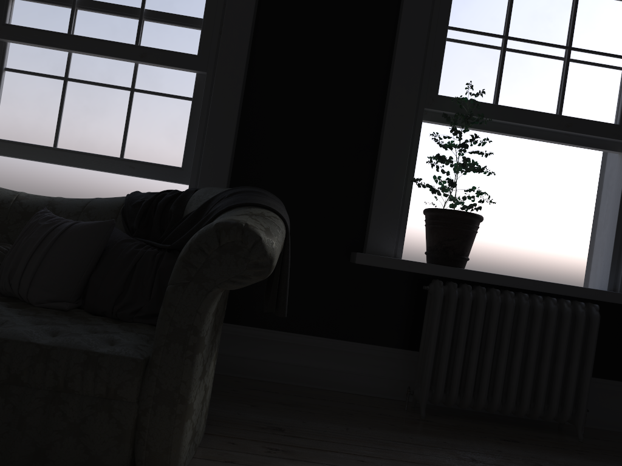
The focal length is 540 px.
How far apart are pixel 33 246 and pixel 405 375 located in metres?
2.34

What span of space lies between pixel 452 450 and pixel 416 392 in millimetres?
594

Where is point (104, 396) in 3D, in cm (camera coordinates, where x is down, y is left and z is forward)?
(53, 71, 186)

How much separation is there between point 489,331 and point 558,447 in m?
0.72

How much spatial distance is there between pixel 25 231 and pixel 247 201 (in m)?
1.16

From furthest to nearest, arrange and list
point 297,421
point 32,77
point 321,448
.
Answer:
point 32,77 > point 297,421 > point 321,448

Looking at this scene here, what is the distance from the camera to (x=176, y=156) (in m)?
3.49

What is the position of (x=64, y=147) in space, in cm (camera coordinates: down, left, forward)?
(-62, 158, 346)

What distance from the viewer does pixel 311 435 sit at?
8.46 feet

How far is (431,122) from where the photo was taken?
3554mm

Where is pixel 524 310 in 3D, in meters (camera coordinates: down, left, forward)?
(0.40, -1.27, 3.21)

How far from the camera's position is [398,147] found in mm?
3432

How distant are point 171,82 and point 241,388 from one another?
200 centimetres

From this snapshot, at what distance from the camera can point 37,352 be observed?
1.84 metres

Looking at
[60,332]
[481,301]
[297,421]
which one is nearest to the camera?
[60,332]

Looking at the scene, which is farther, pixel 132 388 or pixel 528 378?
pixel 528 378

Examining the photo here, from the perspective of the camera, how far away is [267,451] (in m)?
2.30

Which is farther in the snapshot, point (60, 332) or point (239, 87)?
point (239, 87)

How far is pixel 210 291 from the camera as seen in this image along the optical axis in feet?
6.06

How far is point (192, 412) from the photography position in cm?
191

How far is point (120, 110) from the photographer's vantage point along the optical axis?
3476 millimetres

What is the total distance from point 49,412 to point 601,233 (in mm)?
3626

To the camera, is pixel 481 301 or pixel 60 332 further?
pixel 481 301
